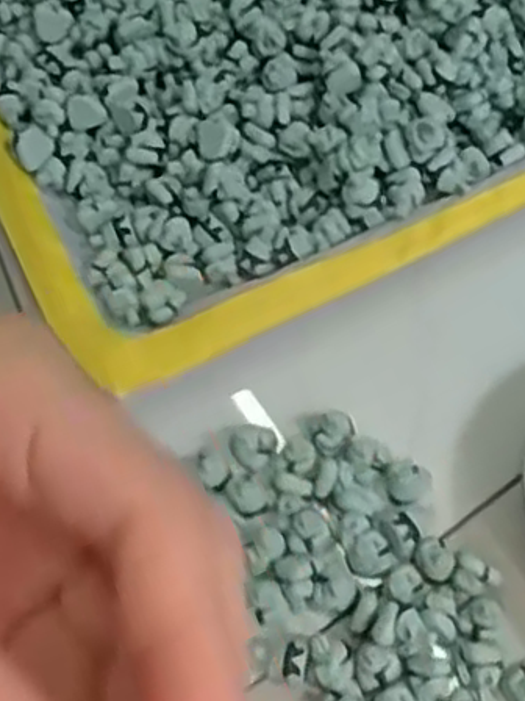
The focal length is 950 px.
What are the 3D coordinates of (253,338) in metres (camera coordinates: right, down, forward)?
(-0.002, -0.004, 0.270)

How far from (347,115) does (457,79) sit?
0.117ft

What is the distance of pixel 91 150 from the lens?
0.31m

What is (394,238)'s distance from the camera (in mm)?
272

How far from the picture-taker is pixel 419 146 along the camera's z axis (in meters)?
0.27

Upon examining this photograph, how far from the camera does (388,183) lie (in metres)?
0.28

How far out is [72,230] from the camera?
11.64 inches

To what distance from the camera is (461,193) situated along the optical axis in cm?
27.5

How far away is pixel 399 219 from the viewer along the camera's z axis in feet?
0.90

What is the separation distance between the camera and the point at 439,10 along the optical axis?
0.28 m

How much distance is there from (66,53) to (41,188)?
0.183 feet

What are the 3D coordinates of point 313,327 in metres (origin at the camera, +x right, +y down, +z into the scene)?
(0.015, -0.007, 0.272)

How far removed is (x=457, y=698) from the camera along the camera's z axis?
0.24m

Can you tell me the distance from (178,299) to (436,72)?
0.10 metres

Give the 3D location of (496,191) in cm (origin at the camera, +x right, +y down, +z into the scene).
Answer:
(6.9, -4.7, 27.2)

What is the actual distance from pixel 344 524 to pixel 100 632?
0.328 feet

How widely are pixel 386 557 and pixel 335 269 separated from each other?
8.1 cm
